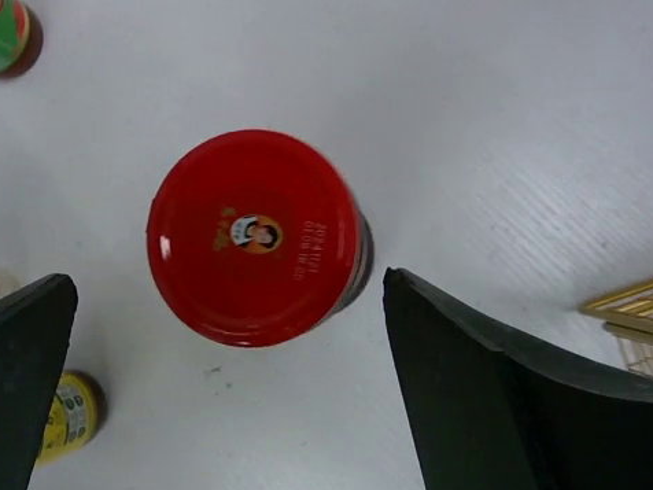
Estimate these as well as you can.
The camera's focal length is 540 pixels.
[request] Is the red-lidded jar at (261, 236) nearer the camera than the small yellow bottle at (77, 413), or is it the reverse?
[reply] The red-lidded jar.
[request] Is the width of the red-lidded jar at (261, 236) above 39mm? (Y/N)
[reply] Y.
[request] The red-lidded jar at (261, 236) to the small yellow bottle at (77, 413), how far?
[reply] 18cm.
